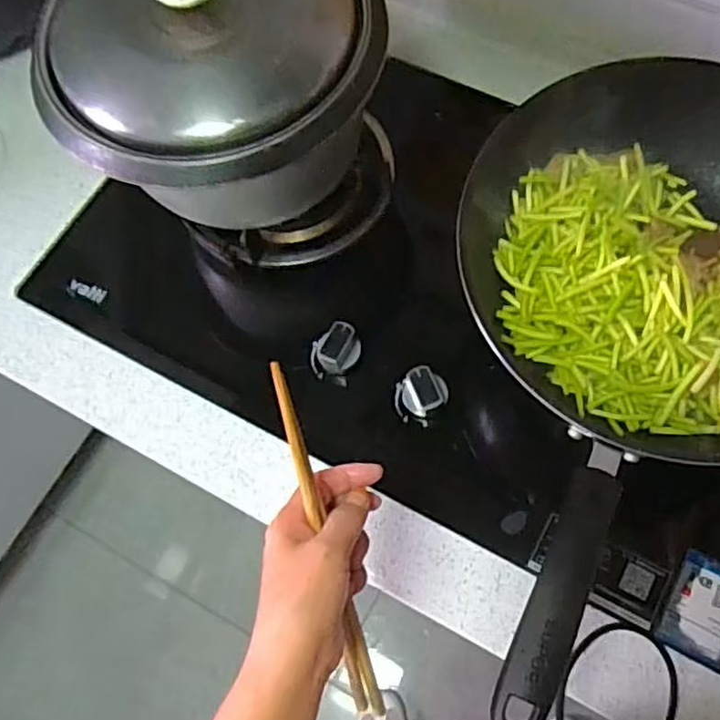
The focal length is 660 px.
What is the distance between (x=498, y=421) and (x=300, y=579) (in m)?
0.43

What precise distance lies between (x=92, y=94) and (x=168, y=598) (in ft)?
3.92

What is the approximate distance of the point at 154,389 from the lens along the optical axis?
0.66 metres

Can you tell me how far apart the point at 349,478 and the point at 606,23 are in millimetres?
558

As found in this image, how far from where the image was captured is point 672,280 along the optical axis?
0.49 meters

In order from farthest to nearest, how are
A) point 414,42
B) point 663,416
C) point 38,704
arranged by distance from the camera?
point 38,704
point 414,42
point 663,416

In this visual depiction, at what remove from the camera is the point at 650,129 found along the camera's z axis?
1.891ft

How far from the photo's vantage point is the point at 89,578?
1430mm

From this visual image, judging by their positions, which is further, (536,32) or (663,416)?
(536,32)

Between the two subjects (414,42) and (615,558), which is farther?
(414,42)

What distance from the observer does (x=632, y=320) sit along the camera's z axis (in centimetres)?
49.2

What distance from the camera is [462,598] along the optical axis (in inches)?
21.45

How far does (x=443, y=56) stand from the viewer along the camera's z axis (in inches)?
31.12

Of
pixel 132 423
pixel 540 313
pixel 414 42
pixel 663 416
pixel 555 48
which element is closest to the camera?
pixel 663 416

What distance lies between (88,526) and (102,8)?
1.15 m

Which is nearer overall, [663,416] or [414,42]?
[663,416]

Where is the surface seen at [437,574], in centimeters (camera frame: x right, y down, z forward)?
(6.7, 18.4, 55.6)

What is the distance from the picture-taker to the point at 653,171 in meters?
0.56

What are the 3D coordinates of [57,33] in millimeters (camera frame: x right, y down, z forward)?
(-226, -246, 546)

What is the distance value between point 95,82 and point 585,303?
0.41m

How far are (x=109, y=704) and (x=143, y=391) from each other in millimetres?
1038

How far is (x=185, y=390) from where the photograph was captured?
658mm

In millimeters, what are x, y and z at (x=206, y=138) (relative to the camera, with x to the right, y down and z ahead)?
(-117, -171, 541)
